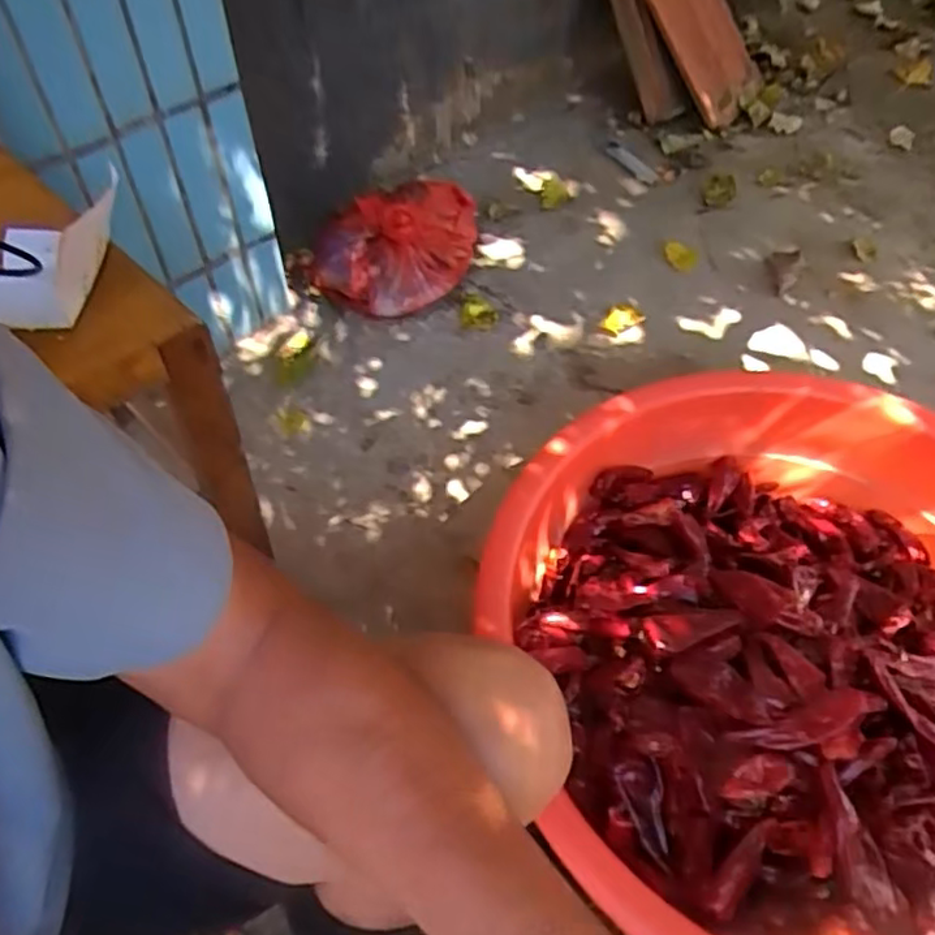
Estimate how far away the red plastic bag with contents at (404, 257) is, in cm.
120.8
